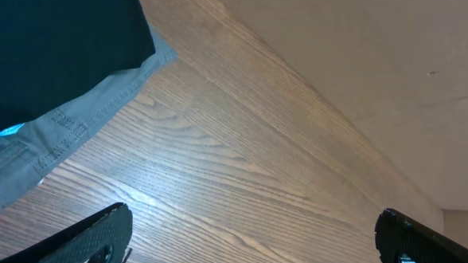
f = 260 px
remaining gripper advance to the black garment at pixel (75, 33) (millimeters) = 156
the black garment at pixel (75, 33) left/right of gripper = left
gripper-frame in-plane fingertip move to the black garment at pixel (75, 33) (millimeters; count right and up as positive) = -151, 48
